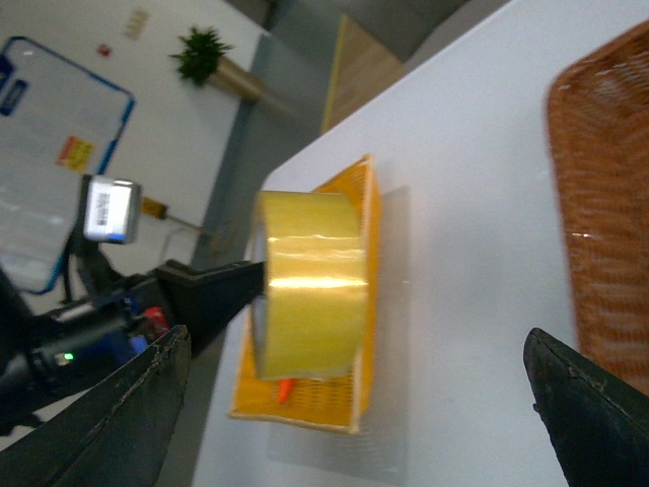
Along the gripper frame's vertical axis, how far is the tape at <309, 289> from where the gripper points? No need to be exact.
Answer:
down 5 centimetres
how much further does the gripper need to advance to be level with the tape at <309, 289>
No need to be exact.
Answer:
about 9 centimetres
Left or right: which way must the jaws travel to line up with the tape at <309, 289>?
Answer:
left
